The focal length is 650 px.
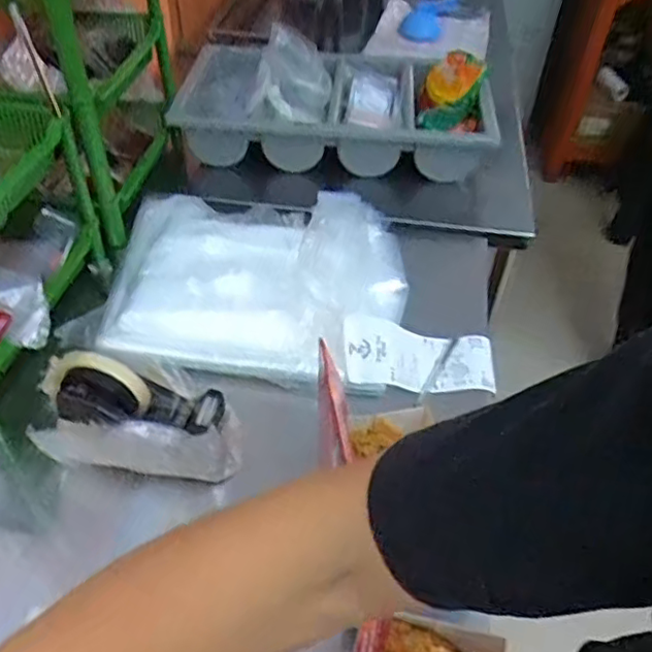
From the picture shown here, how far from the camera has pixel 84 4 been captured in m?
0.867

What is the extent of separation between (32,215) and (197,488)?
0.394 metres

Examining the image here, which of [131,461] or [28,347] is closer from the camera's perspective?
[131,461]

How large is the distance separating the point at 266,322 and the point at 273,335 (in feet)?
0.057

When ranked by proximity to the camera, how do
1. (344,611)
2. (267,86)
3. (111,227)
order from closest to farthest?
(344,611) < (111,227) < (267,86)

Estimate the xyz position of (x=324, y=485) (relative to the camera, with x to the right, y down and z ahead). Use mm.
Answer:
(-1, 72, 291)

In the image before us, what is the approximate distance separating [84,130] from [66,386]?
0.341 metres

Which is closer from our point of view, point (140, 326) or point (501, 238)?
point (140, 326)

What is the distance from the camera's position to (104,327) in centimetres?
73.0

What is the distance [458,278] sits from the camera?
38.01 inches

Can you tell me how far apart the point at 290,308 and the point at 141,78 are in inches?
20.99

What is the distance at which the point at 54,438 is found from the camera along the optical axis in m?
0.602

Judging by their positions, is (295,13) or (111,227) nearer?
(111,227)

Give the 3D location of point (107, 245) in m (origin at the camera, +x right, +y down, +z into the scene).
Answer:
(-0.287, -0.106, 0.848)

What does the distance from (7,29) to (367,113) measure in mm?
574

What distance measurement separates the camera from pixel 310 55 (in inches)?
39.64

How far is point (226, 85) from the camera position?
1.012 m

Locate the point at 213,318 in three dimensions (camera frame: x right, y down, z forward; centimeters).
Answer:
(-13.2, -0.9, 75.3)

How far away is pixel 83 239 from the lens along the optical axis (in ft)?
2.661

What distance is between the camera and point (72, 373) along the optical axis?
58.8cm

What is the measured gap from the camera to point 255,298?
2.447 ft

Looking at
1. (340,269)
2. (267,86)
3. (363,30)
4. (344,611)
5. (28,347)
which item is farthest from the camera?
(363,30)

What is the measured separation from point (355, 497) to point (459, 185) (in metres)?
0.891
